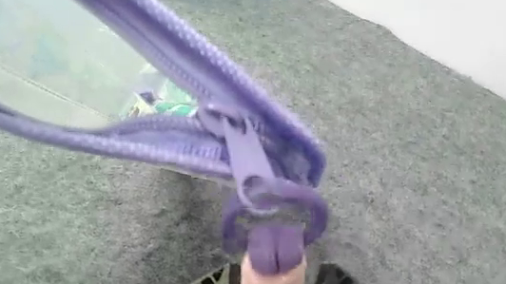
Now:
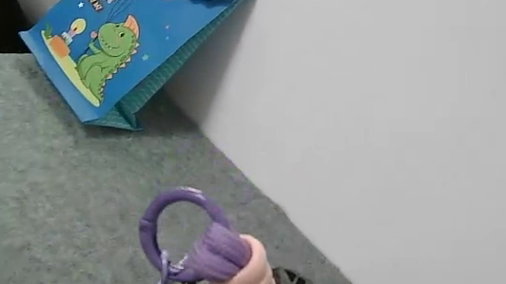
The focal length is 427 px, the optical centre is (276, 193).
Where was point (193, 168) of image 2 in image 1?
[275, 3]
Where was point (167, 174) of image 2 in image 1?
[248, 11]
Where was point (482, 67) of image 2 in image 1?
out of view
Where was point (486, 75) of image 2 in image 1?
out of view
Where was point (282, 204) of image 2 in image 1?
[386, 22]
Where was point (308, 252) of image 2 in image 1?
[428, 65]
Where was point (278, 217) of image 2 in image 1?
[383, 36]
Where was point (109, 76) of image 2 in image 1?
out of view
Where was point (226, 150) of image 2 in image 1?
out of view
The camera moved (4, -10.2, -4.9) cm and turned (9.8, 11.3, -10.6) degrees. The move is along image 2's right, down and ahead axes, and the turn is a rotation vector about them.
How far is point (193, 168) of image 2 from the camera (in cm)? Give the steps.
Match in image 1: (275, 3)
Lens distortion: small
Without the rotation = (275, 3) rotated by (-9.8, -11.3, 10.6) degrees = (220, 78)
Shift in y = 78 - 168 = -90 px
Pixels from centre = 78 - 193 = -115 px
Depth = (focal length · move down - pixels from centre · move ahead) / shift = (427 · (-10.2) - (-115) · (-4.9)) / (-90) = (-4355.4 - 563.5) / (-90) = -4918.9 / (-90) = 54.7 cm
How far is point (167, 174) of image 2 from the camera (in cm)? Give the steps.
Match in image 1: (248, 11)
Lens distortion: small
Without the rotation = (248, 11) rotated by (-9.8, -11.3, 10.6) degrees = (192, 79)
Shift in y = 79 - 174 = -95 px
Pixels from centre = 79 - 193 = -114 px
Depth = (focal length · move down - pixels from centre · move ahead) / shift = (427 · (-10.2) - (-114) · (-4.9)) / (-95) = (-4355.4 - 558.6) / (-95) = -4914 / (-95) = 51.7 cm
